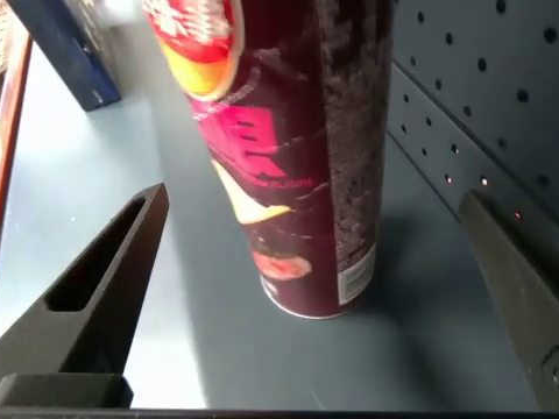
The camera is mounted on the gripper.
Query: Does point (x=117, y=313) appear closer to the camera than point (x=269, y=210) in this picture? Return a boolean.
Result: true
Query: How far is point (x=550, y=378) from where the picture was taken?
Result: 0.08 m
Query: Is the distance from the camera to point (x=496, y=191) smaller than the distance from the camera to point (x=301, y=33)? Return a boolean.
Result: false
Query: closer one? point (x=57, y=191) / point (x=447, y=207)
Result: point (x=447, y=207)
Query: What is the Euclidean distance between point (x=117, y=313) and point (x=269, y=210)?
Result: 0.06 m
